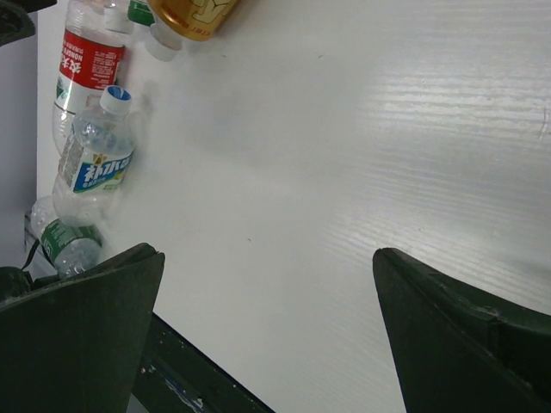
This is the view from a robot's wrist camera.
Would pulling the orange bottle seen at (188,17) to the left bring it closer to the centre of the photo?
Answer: No
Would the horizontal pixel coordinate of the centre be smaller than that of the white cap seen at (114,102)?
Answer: No
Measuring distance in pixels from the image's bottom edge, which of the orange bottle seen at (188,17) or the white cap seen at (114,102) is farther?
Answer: The orange bottle
